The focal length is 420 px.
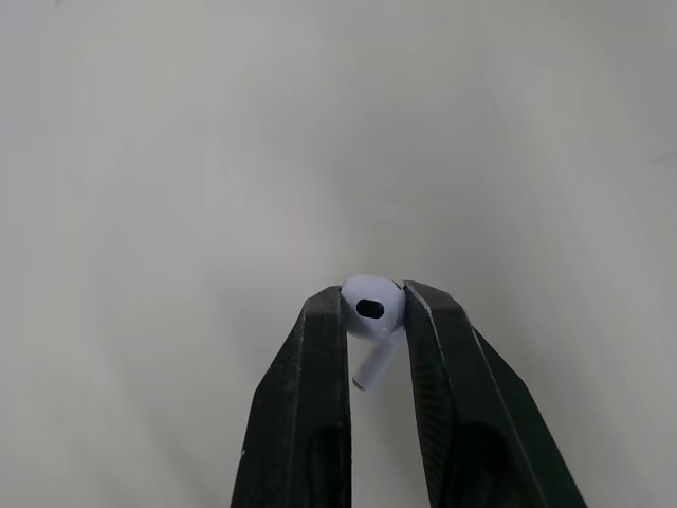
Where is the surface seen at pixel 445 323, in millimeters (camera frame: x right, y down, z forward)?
(19, 12, 75)

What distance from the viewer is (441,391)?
0.217 feet

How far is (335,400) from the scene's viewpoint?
6.4 cm

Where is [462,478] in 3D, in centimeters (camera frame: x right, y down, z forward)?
(1.9, 3.4, 6.2)

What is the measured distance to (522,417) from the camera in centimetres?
6.1

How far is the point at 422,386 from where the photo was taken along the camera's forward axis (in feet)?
0.250

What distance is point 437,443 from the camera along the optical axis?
0.067 meters

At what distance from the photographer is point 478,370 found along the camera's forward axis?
6.7cm

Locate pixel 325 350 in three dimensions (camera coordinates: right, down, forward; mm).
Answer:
(-3, 16, 71)

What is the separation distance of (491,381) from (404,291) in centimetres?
3.4

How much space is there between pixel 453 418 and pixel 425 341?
0.72 inches

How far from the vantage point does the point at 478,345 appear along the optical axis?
71 mm

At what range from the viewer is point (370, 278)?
3.76 inches

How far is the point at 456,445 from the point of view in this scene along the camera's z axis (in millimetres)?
61

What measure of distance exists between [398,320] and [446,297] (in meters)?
0.013
